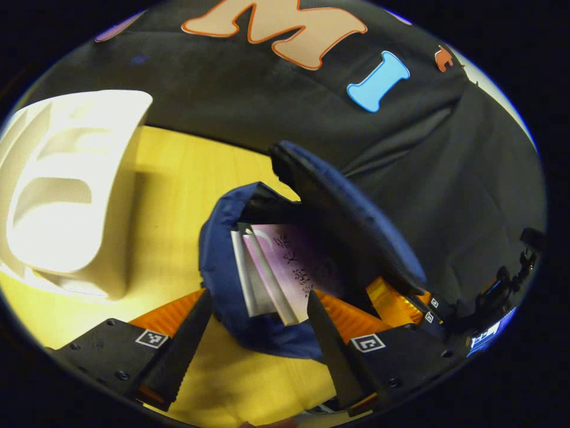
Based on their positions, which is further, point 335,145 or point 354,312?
point 335,145

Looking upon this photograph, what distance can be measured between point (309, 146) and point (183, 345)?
56.8 cm

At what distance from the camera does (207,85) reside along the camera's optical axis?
1.023ft

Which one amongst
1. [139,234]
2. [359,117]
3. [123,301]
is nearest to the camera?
[123,301]

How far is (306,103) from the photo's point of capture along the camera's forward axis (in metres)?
0.427

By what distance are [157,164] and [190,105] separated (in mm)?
194

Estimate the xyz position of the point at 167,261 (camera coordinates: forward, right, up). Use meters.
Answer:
(0.233, -0.172, -0.079)

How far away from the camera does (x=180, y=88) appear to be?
0.963 feet

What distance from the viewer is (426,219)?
2.269ft

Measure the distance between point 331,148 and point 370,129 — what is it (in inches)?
5.67

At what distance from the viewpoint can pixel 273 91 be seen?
380 millimetres

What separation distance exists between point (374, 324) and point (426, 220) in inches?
33.85

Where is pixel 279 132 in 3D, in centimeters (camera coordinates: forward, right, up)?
(50.0, -1.1, 26.3)

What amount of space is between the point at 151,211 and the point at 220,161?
247 millimetres

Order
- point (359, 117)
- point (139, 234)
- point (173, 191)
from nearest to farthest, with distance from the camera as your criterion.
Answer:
point (139, 234) < point (173, 191) < point (359, 117)

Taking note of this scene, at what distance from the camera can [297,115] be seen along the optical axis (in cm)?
45.5

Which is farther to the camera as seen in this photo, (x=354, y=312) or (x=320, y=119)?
(x=320, y=119)

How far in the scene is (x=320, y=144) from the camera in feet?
1.714

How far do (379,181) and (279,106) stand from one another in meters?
0.422

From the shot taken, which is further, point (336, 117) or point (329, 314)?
point (336, 117)

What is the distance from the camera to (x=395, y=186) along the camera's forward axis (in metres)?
0.599

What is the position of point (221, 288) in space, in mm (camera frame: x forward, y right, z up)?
(236, -87, -117)

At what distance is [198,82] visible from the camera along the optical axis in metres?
0.295
